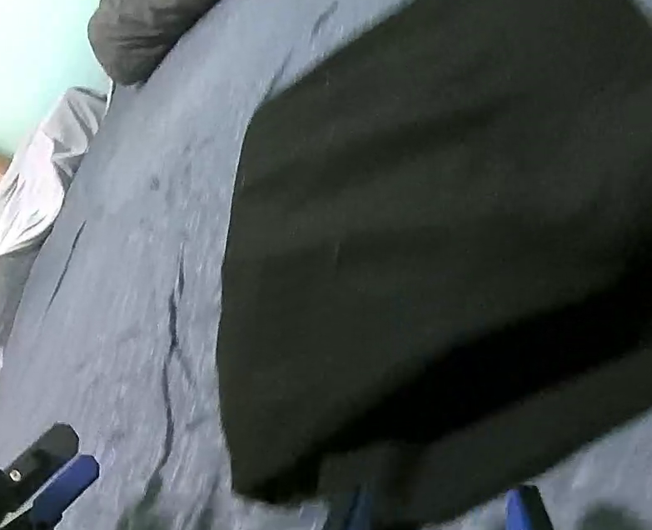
Which is further into the scene, the folded black garment at pixel (488, 233) or point (485, 12)? Answer: point (485, 12)
Which is further into the scene, point (27, 410) or point (594, 430)? Answer: point (27, 410)
Which is further into the scene, point (41, 150) or point (201, 407)? Answer: point (41, 150)
Which is further into the scene, point (75, 493) or point (424, 126)? Answer: point (75, 493)
